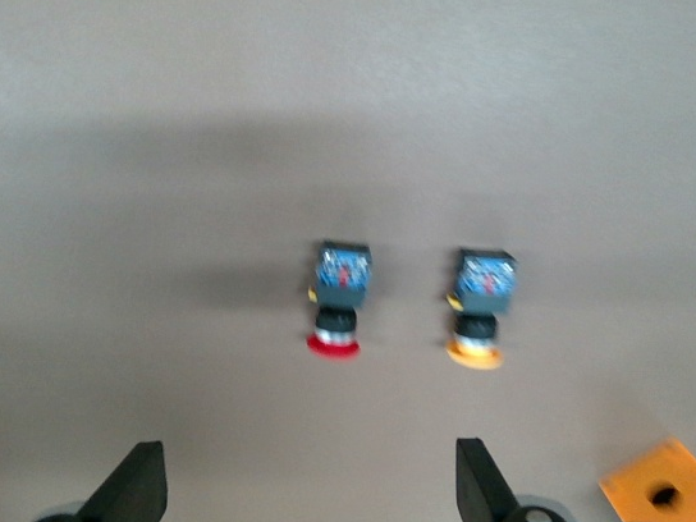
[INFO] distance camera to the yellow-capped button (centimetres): 33
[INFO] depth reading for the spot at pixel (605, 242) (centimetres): 34
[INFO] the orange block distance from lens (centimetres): 36
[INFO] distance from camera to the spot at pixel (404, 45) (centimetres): 31
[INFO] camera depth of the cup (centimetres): No cup in this image
